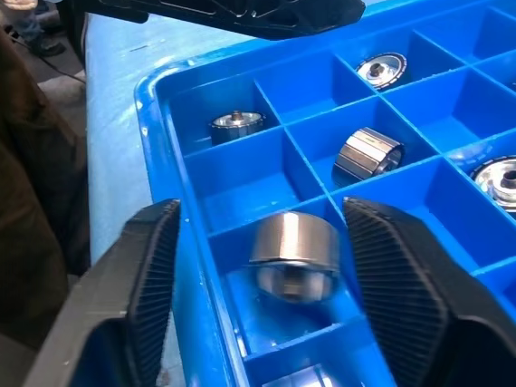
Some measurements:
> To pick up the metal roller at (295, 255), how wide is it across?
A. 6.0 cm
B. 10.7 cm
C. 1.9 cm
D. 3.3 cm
D. 3.3 cm
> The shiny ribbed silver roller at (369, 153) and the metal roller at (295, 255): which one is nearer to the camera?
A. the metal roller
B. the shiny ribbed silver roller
A. the metal roller
